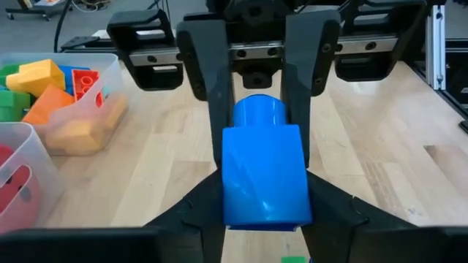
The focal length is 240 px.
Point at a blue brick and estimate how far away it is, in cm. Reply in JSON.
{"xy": [261, 174], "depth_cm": 9.1}
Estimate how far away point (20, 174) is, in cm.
21.4
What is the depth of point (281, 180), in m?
0.089
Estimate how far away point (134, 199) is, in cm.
26.3
